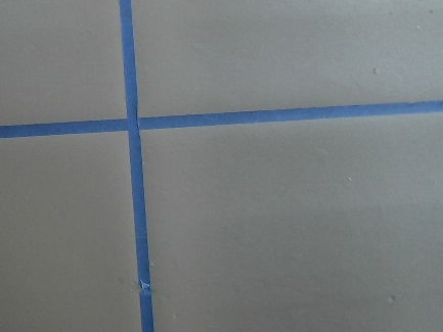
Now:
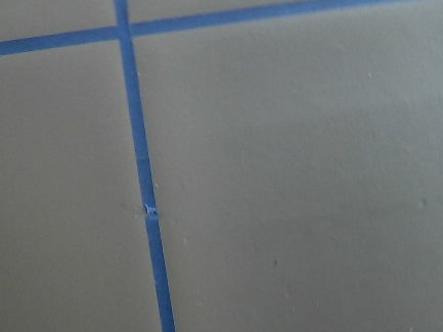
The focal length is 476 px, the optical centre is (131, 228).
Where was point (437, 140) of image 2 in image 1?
[408, 242]
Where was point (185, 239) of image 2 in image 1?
[174, 314]
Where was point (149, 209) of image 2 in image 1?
[144, 285]
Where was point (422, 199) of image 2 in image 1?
[391, 294]
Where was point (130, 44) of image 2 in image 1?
[138, 136]
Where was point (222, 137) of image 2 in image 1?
[214, 224]
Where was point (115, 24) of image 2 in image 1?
[125, 117]
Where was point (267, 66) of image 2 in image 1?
[258, 165]
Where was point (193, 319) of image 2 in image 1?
out of view
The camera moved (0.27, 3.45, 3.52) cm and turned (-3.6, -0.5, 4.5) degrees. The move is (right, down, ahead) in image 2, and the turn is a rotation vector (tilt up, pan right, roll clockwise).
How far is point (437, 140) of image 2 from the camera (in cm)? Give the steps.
Same point in image 1: (408, 242)
Lens distortion: small
Corrected for the turn = (408, 242) rotated by (3.6, 0.5, -4.5) degrees = (413, 190)
Shift in y = 190 - 140 = 50 px
Pixels from centre = 190 - 228 = -38 px
Depth = (focal length * move down - pixels from centre * move ahead) / shift = (476 * 3.45 - (-38) * 3.52) / 50 = (1642.2 - (-133.76)) / 50 = 1775.96 / 50 = 35.5 cm
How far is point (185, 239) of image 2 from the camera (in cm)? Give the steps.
Same point in image 1: (174, 314)
Lens distortion: small
Corrected for the turn = (174, 314) rotated by (3.6, 0.5, -4.5) degrees = (183, 280)
Shift in y = 280 - 239 = 41 px
Pixels from centre = 280 - 228 = 52 px
Depth = (focal length * move down - pixels from centre * move ahead) / shift = (476 * 3.45 - 52 * 3.52) / 41 = (1642.2 - 183.04) / 41 = 1459.16 / 41 = 35.6 cm
